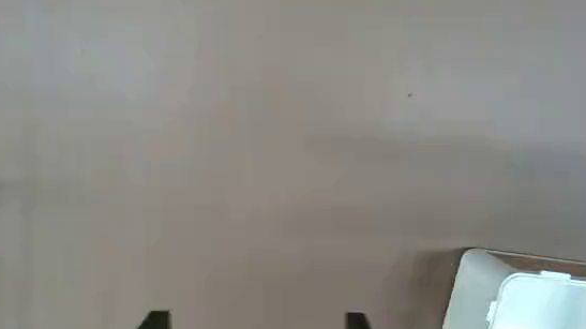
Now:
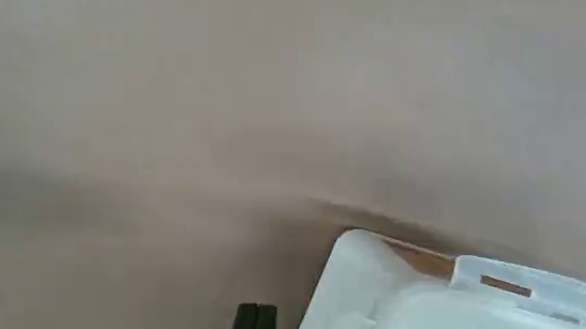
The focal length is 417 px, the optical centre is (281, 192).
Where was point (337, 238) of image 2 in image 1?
[461, 257]
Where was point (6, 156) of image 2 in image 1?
[290, 242]
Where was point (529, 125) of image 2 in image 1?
[566, 172]
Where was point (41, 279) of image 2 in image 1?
[308, 301]
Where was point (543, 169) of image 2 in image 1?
[581, 195]
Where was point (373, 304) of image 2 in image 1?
[495, 288]
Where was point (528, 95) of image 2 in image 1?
[561, 156]
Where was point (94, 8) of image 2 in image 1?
[326, 164]
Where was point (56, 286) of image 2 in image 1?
[315, 304]
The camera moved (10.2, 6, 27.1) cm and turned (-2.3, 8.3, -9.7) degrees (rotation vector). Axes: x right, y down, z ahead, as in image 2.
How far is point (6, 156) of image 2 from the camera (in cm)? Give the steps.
Match in image 1: (290, 242)
Lens distortion: small
With the camera's turn undone = (290, 242) rotated by (2.3, -8.3, 9.7) degrees = (222, 221)
Parallax in x = 222 − 6 = 216 px
Pixels from centre = 222 − 281 = -59 px
Depth = (focal length × move right − pixels from centre × move ahead) / parallax = (417 × 10.2 − (-59) × 27.1) / 216 = (4253.4 − (-1598.9)) / 216 = 5852.3 / 216 = 27.1 cm
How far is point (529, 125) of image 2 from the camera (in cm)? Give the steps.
Match in image 1: (566, 172)
Lens distortion: small
With the camera's turn undone = (566, 172) rotated by (2.3, -8.3, 9.7) degrees = (486, 197)
Parallax in y = 197 − 125 = 72 px
Pixels from centre = 197 − 192 = 5 px
Depth = (focal length × move down − pixels from centre × move ahead) / parallax = (417 × 6 − 5 × 27.1) / 72 = (2502 − 135.5) / 72 = 2366.5 / 72 = 32.9 cm
